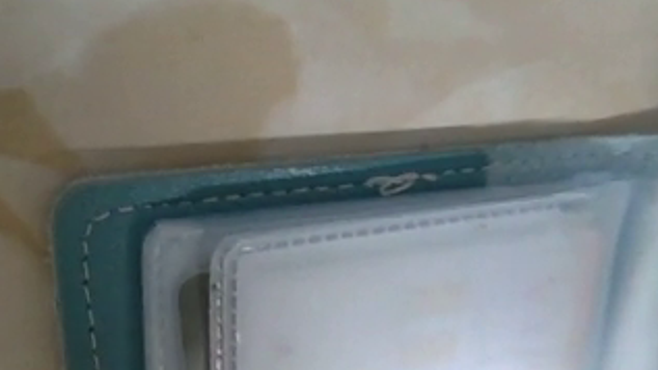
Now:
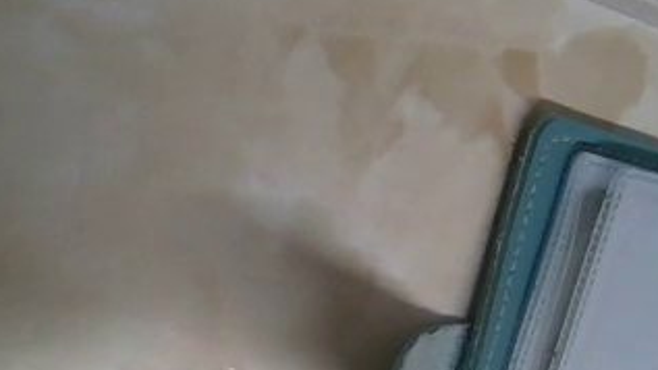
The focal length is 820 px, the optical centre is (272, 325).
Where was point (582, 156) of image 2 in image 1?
[155, 231]
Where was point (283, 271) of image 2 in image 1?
out of view
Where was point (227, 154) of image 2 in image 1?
out of view
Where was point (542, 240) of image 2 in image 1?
[138, 362]
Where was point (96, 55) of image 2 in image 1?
out of view
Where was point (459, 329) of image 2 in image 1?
out of view
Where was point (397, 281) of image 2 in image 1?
out of view
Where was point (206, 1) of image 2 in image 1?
out of view
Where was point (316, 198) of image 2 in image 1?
out of view
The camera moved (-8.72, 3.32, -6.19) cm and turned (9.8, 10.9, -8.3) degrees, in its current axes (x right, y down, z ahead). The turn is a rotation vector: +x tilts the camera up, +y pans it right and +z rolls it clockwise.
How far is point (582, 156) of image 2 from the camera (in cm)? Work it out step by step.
In image 1: (155, 231)
Lens distortion: small
With the camera's turn undone = (155, 231) rotated by (-9.8, -10.9, 8.3) degrees = (-4, 342)
Disparity in x = -4 − 582 = -586 px
Pixels from centre = -4 − 272 = -276 px
Depth = (focal length × move right − pixels from centre × move ahead) / disparity = (820 × (-8.72) − (-276) × (-6.19)) / (-586) = (-7150.4 − 1708.44) / (-586) = -8858.84 / (-586) = 15.1 cm
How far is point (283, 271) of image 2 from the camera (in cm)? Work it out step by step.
In image 1: out of view, so can't triangulate
Estimated depth ≈ 13.5 cm
